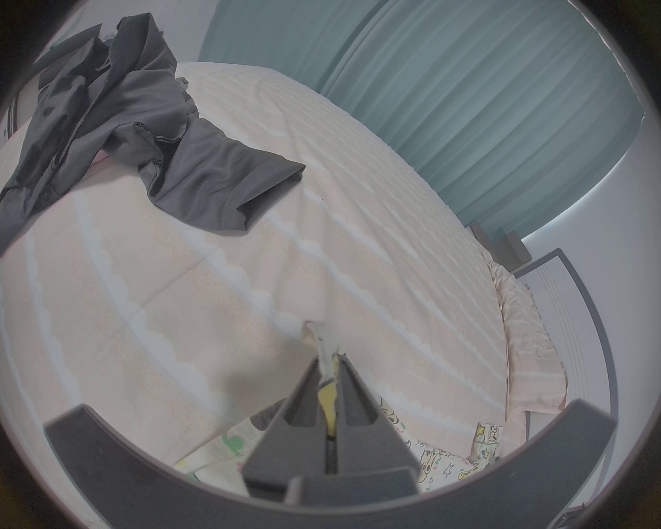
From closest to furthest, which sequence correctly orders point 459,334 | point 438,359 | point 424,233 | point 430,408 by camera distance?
point 430,408 → point 438,359 → point 459,334 → point 424,233

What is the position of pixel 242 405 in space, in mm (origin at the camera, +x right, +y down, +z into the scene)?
(-58, 95, 92)

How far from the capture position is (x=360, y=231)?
0.247m

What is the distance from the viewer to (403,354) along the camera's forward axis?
18.3 centimetres

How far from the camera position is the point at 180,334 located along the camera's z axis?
0.093m

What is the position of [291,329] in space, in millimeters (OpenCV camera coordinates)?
(-31, 52, 137)

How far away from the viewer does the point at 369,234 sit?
0.839 feet

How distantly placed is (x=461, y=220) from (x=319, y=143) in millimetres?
1253

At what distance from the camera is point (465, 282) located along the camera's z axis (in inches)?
15.98

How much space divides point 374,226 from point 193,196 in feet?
0.802

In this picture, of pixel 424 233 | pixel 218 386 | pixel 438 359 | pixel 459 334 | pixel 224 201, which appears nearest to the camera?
pixel 218 386

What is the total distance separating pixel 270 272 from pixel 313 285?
42 millimetres

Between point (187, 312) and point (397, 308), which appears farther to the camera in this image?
point (397, 308)

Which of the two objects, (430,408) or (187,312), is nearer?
(187,312)

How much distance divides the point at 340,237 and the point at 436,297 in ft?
0.672

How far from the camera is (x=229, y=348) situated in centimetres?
10.7

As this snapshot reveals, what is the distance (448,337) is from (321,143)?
45.3 cm

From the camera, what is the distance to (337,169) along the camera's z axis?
315 mm

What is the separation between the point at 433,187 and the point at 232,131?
1241 millimetres

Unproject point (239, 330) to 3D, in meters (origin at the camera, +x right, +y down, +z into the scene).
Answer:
(-0.066, 0.048, 0.116)

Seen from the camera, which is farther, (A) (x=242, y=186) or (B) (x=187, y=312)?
(A) (x=242, y=186)

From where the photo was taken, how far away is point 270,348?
4.78 inches

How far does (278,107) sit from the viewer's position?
34.4cm
